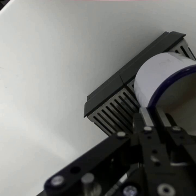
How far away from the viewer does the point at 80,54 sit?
0.296m

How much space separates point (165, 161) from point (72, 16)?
0.249 metres

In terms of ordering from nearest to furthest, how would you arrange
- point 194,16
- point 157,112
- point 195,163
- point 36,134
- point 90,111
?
point 195,163 < point 157,112 < point 90,111 < point 194,16 < point 36,134

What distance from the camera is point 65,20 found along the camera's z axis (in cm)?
27.5

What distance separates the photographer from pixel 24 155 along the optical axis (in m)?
0.375

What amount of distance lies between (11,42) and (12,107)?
10.9cm

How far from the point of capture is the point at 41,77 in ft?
1.019

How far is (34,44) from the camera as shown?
28.9 centimetres

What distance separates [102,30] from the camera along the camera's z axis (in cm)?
28.1

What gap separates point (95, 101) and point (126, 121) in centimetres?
5.2

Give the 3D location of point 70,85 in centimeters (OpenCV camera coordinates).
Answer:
(-4.4, -2.1, 31.7)

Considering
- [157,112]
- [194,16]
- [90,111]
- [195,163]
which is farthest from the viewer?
[194,16]

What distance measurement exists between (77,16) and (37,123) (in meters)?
0.196

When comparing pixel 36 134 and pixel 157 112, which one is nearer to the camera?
pixel 157 112

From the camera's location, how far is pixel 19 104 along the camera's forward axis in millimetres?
330

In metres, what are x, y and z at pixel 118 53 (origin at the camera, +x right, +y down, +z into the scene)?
(0.033, -0.071, 0.296)

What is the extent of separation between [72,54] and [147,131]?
0.213 meters

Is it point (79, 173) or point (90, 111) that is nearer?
point (79, 173)

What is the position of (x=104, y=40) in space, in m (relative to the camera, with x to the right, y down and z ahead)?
(0.010, -0.089, 0.287)

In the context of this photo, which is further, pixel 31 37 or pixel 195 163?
pixel 31 37

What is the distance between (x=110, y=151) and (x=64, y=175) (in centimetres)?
2.7

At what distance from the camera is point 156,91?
0.157 m

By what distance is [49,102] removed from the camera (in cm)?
32.9
